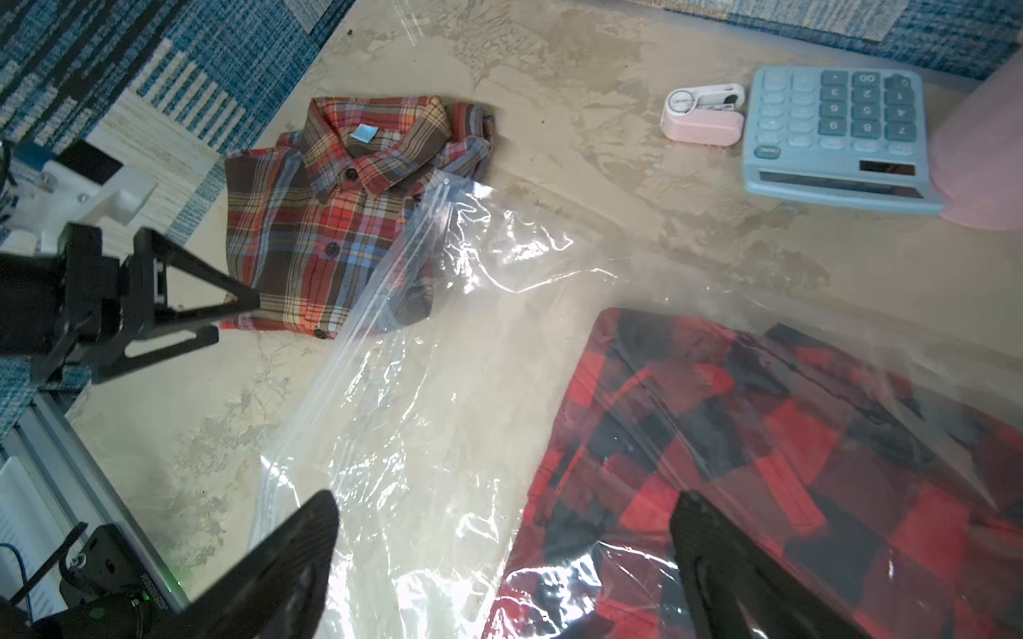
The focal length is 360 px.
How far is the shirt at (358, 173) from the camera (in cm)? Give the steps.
Actual size ~ 21.3 cm
Edge pixels: (356, 299), (360, 98)
Size in pixels = sqrt((360 - 356)**2 + (299 - 98)**2) = 201 px
Distance = focal length * actual size / size in pixels = 360 * 21.3 / 201 = 38.1 cm
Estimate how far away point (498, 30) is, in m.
0.43
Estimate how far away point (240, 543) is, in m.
0.34
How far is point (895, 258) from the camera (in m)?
0.27
